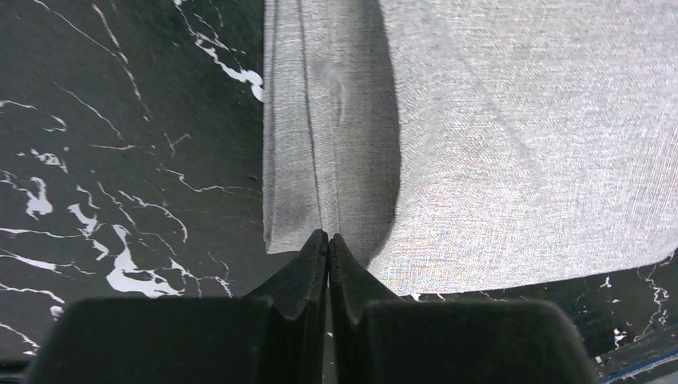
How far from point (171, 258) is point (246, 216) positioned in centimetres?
5.0

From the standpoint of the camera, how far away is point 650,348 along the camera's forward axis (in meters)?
0.353

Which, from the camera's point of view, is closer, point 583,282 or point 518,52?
point 518,52

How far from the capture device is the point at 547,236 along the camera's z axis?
20.9 centimetres

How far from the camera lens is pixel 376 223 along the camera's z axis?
18.1cm

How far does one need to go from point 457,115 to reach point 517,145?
0.041 meters

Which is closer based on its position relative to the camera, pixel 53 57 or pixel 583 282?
pixel 53 57

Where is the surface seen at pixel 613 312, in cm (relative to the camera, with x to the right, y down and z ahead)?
(24.4, 10.2, 29.6)

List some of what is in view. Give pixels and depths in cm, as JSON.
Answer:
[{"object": "soft light-grey woven napkin", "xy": [512, 136], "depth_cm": 17.0}]

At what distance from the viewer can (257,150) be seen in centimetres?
15.7

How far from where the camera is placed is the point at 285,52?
134 mm

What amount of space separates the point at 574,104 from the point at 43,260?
10.80 inches

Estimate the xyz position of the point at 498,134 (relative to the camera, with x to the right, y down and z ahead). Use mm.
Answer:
(81, -29, 167)

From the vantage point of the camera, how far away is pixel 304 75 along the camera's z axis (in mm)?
139

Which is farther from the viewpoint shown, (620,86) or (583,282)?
(583,282)

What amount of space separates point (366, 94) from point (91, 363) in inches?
5.32

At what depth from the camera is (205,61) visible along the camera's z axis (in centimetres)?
13.1

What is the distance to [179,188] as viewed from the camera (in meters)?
0.161
